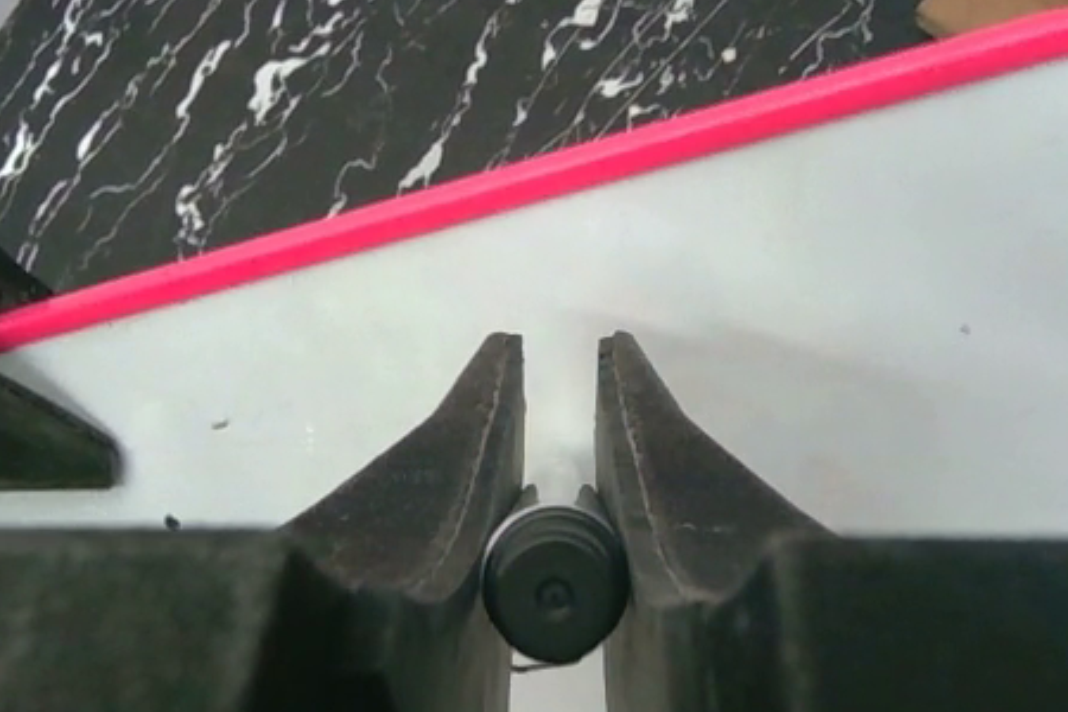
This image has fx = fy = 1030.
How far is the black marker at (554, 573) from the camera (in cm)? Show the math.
Real size ≈ 1.5 cm
Opposite edges: (554, 504), (554, 663)
Size in the image = 663 - 504 = 159 px
Distance = focal length · real size / size in the image = 1030 · 1.5 / 159 = 9.7 cm
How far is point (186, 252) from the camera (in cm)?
54.0
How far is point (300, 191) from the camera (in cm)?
52.7
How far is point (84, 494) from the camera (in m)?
0.22
